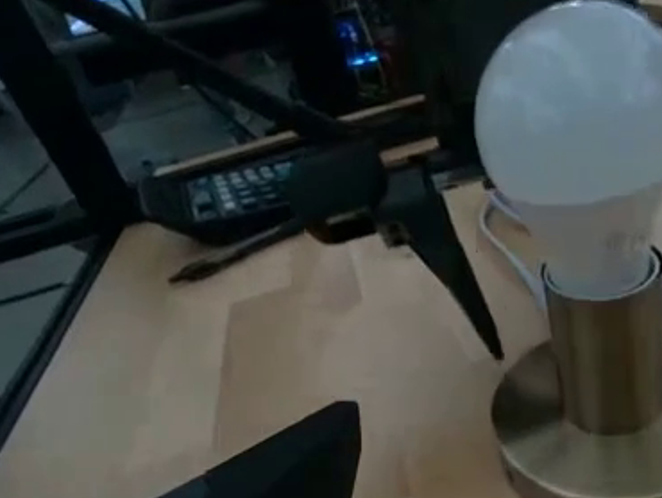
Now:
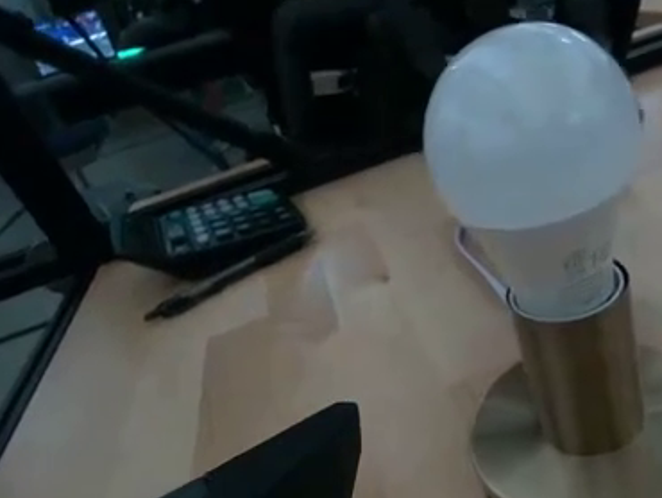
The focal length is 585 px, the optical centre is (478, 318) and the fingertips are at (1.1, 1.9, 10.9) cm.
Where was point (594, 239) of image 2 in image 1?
[637, 220]
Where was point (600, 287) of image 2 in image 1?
[635, 270]
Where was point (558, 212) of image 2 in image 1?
[604, 191]
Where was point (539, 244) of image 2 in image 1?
[582, 222]
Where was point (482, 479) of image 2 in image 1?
[501, 452]
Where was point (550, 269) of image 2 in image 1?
[588, 247]
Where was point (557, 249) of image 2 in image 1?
[598, 228]
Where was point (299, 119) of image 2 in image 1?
[329, 93]
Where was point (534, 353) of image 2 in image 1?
[564, 331]
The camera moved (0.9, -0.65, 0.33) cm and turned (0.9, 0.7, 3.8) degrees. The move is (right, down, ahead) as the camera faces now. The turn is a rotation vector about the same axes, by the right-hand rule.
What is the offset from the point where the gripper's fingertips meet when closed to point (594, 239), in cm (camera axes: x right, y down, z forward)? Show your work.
Match in image 1: (637, 220)
Lens distortion: small
With the camera's turn undone = (637, 220) rotated by (-0.9, -0.7, -3.8) degrees = (622, 220)
Shift in x = 622 - 594 = 28 px
Pixels from centre = 622 - 478 = 144 px
Depth = (focal length * move right - pixels from centre * move ahead) / shift = (585 * 0.9 - 144 * 0.33) / 28 = (526.5 - 47.52) / 28 = 478.98 / 28 = 17.1 cm
Right of the camera = (x - centre x) * depth / focal length = (594 - 478) * 17.1 / 585 = 3.4 cm
Down from the camera = (y - centre y) * depth / focal length = (239 - 318) * 17.1 / 585 = -2.3 cm
Offset = (right, down, depth) - fingertips = (3.4, -2.3, 17.1) - (1.1, 1.9, 10.9) = (2.3, -4.2, 6.2) cm
Between the fingers? no
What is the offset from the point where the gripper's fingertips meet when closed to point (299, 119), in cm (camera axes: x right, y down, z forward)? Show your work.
Match in image 1: (329, 93)
Lens distortion: small
With the camera's turn undone = (329, 93) rotated by (-0.9, -0.7, -3.8) degrees = (308, 113)
Shift in x = 308 - 299 = 9 px, too small to triangulate
Depth by eye: about 25.6 cm
Right of the camera = (x - centre x) * depth / focal length = (299 - 478) * 25.6 / 585 = -7.8 cm
Down from the camera = (y - centre y) * depth / focal length = (119 - 318) * 25.6 / 585 = -8.7 cm
Offset = (right, down, depth) - fingertips = (-7.8, -8.7, 25.6) - (1.1, 1.9, 10.9) = (-8.9, -10.6, 14.7) cm
Between the fingers? no
